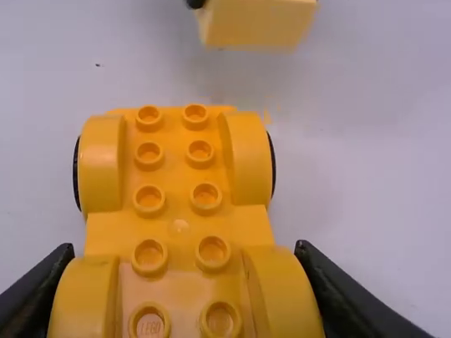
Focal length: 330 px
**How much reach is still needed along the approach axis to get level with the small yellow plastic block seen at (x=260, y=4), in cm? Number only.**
3.5

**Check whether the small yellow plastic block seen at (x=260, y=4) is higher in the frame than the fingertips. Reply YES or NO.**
YES

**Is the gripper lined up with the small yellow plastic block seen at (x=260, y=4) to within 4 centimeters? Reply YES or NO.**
NO

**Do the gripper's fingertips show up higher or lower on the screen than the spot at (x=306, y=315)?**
higher

